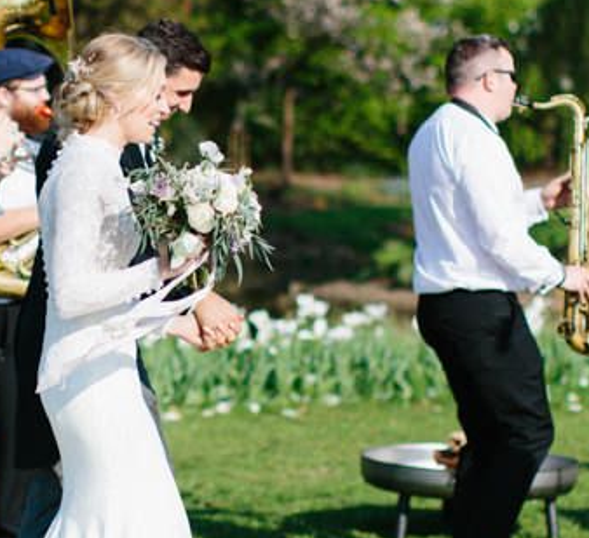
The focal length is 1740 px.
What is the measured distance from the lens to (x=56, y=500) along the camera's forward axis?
542cm

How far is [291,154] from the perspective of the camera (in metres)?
39.9

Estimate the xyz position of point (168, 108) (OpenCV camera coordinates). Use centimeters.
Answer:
(-38, -48, 523)

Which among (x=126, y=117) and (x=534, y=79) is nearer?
(x=126, y=117)

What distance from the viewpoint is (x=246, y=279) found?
92.1ft

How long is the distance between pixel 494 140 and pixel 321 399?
6031 millimetres

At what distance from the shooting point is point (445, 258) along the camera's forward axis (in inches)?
266

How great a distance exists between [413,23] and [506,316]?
24.4 metres

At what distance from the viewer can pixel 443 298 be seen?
6741 mm

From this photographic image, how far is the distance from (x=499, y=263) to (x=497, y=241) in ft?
0.41

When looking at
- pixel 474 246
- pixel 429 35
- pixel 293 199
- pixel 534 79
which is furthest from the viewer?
pixel 293 199

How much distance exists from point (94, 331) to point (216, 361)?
759 centimetres

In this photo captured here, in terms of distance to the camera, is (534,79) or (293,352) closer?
(293,352)

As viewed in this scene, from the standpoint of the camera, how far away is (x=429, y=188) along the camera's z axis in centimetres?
676

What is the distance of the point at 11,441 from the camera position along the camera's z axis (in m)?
7.68

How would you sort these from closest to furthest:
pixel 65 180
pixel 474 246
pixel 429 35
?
pixel 65 180, pixel 474 246, pixel 429 35

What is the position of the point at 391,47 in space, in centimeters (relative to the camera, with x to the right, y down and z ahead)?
(172, -394, 3126)

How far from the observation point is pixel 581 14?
2125 cm

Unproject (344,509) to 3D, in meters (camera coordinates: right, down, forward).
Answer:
(0.25, 1.23, 8.91)

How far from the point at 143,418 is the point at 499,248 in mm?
2094

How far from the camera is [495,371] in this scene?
21.9 ft

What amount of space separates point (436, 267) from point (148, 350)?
600 centimetres

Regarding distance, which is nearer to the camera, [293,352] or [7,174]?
[7,174]
